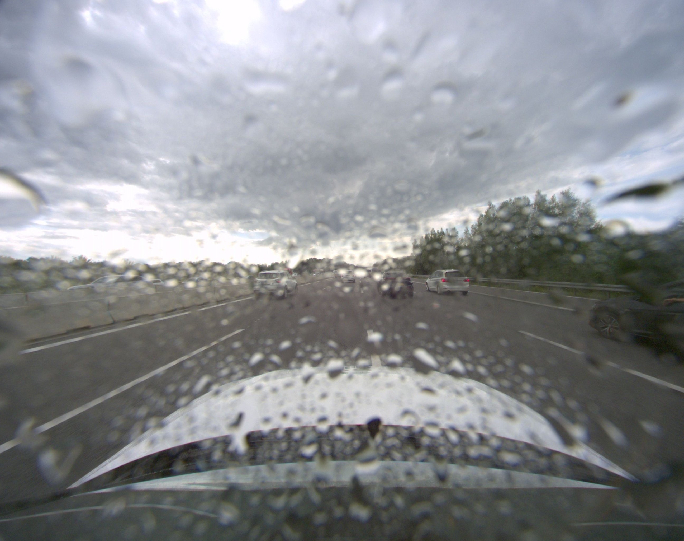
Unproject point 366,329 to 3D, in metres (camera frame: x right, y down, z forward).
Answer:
(0.52, 1.58, 6.73)

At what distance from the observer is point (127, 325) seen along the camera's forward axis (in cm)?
805

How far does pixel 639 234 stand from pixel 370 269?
66.6 m

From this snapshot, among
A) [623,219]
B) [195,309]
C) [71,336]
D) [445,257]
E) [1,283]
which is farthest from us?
[445,257]

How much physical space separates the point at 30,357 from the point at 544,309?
14.7 meters

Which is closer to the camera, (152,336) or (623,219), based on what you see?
(152,336)

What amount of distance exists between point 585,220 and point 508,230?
5.74 m

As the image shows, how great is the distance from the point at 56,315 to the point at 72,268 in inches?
3500

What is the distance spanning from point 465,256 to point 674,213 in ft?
72.6

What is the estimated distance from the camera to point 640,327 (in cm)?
497

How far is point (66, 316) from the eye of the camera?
23.3 feet

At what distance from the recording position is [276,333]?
21.6 ft

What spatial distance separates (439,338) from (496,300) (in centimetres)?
882

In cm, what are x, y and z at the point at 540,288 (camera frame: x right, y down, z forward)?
(1395, 136, 1843)

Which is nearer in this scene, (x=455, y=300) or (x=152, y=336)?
(x=152, y=336)

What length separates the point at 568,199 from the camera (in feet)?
77.1

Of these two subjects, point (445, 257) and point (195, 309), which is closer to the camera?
point (195, 309)

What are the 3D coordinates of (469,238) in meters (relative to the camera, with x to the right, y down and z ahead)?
(16.35, -3.95, 34.15)

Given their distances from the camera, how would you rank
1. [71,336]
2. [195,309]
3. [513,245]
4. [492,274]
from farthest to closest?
1. [492,274]
2. [513,245]
3. [195,309]
4. [71,336]

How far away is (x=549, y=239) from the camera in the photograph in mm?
22695

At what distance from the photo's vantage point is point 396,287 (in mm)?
13097

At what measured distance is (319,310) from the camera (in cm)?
1026

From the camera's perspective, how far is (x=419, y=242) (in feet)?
206
